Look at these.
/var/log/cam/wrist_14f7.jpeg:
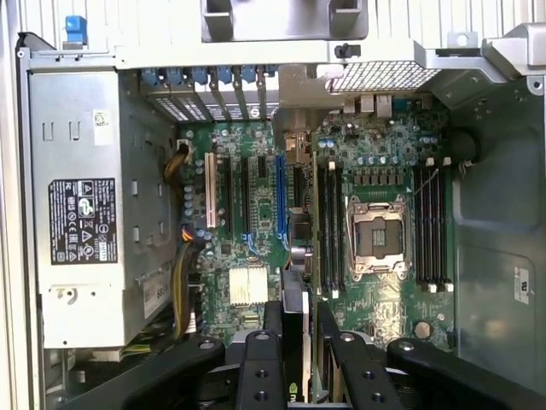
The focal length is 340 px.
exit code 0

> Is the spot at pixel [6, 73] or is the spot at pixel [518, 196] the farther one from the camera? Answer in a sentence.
Checking the spot at pixel [6, 73] against the spot at pixel [518, 196], the farther from the camera turns out to be the spot at pixel [6, 73].
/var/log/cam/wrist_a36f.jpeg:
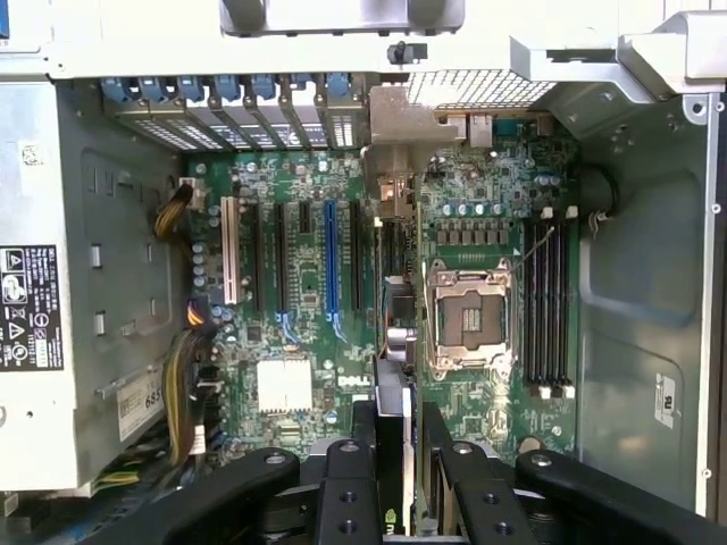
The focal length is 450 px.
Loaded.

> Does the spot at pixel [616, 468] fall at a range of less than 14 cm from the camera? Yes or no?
no
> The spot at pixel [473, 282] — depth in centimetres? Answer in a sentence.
The image puts the spot at pixel [473, 282] at a depth of 36.9 cm.
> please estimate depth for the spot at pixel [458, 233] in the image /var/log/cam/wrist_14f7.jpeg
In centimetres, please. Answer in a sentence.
The spot at pixel [458, 233] in the image /var/log/cam/wrist_14f7.jpeg appears at a camera distance of 39.6 cm.
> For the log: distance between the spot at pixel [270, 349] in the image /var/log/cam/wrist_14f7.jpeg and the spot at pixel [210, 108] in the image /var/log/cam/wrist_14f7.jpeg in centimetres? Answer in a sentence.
The estimated distance from the spot at pixel [210, 108] in the image /var/log/cam/wrist_14f7.jpeg to the spot at pixel [270, 349] in the image /var/log/cam/wrist_14f7.jpeg is 28.7 cm.
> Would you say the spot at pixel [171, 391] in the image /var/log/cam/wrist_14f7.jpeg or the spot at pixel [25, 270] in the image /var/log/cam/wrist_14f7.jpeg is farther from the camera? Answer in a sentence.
Between the spot at pixel [171, 391] in the image /var/log/cam/wrist_14f7.jpeg and the spot at pixel [25, 270] in the image /var/log/cam/wrist_14f7.jpeg, the more distant from the lens is the spot at pixel [25, 270] in the image /var/log/cam/wrist_14f7.jpeg.
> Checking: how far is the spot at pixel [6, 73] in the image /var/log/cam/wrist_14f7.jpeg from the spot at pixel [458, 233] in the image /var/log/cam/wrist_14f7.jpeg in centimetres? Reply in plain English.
Straight-line distance, the spot at pixel [6, 73] in the image /var/log/cam/wrist_14f7.jpeg to the spot at pixel [458, 233] in the image /var/log/cam/wrist_14f7.jpeg: 55.8 cm.
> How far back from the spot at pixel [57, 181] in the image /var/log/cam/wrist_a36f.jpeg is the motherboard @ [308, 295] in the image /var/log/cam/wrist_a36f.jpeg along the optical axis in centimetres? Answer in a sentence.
The range offset of the motherboard @ [308, 295] in the image /var/log/cam/wrist_a36f.jpeg beyond the spot at pixel [57, 181] in the image /var/log/cam/wrist_a36f.jpeg is 15.0 cm.
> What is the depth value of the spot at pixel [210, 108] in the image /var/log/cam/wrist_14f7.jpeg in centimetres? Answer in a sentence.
The image puts the spot at pixel [210, 108] in the image /var/log/cam/wrist_14f7.jpeg at a depth of 34.4 cm.
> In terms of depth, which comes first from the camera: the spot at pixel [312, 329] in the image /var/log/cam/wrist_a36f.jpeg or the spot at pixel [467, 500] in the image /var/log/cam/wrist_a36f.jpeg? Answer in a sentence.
Of the spot at pixel [312, 329] in the image /var/log/cam/wrist_a36f.jpeg and the spot at pixel [467, 500] in the image /var/log/cam/wrist_a36f.jpeg, nearest the camera position is the spot at pixel [467, 500] in the image /var/log/cam/wrist_a36f.jpeg.
